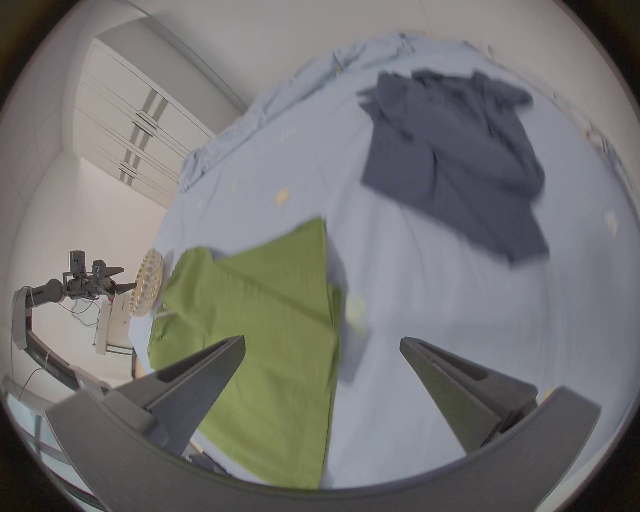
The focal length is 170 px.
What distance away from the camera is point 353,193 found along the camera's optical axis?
0.704 ft

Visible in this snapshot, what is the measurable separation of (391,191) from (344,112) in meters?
0.274

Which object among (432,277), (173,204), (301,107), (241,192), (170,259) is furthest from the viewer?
(173,204)

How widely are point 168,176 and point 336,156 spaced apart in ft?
6.663

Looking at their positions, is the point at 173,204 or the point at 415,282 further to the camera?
the point at 173,204

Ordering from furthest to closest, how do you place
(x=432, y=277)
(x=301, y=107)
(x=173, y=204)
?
1. (x=173, y=204)
2. (x=301, y=107)
3. (x=432, y=277)

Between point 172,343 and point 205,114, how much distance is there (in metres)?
1.507

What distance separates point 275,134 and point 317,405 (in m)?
0.602

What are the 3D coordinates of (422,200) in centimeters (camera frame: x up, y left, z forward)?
(5.7, -10.6, 15.7)

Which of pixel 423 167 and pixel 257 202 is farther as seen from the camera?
pixel 257 202

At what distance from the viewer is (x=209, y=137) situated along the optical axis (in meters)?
1.029

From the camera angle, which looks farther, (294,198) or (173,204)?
(173,204)

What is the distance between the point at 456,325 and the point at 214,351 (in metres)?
0.168

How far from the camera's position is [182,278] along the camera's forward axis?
298 mm

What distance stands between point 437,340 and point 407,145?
0.230 metres

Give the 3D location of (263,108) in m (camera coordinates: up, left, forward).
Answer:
(0.555, 0.212, 0.514)

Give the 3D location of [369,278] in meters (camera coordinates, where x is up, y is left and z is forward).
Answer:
(-0.022, -0.048, 0.166)

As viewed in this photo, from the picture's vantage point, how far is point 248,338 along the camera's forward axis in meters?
0.190

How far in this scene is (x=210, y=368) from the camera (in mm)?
56

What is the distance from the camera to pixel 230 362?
0.235 feet

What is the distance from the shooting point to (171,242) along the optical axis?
1.923ft

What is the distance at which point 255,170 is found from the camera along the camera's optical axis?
39.5 cm

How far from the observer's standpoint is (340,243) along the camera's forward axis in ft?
0.644
